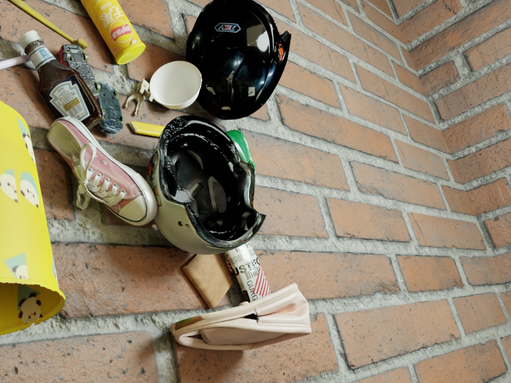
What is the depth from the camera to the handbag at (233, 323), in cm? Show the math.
Opposite edges: (178, 343), (307, 300)
Actual size parallel to the image plane ≈ 24.2 cm
Size in pixels = √((307 − 178)² + (343 − 300)²) = 136 px
Focal length ≈ 490 px
Distance = focal length × actual size ÷ size in pixels = 490 × 24.2 ÷ 136 = 87.2 cm
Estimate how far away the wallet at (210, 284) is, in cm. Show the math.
Opposite edges: (193, 256), (222, 298)
Actual size parallel to the image plane ≈ 10.5 cm
Size in pixels = √((222 − 193)² + (298 − 256)²) = 51 px
Distance = focal length × actual size ÷ size in pixels = 490 × 10.5 ÷ 51 = 100.9 cm
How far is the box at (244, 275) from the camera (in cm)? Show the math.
Opposite edges: (236, 247), (259, 298)
Actual size parallel to the image plane ≈ 11.6 cm
Size in pixels = √((259 − 236)² + (298 − 247)²) = 56 px
Distance = focal length × actual size ÷ size in pixels = 490 × 11.6 ÷ 56 = 101.5 cm
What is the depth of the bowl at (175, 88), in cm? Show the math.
Opposite edges: (149, 84), (201, 84)
Actual size parallel to the image plane ≈ 11.8 cm
Size in pixels = 201 − 149 = 52 px
Distance = focal length × actual size ÷ size in pixels = 490 × 11.8 ÷ 52 = 111.2 cm
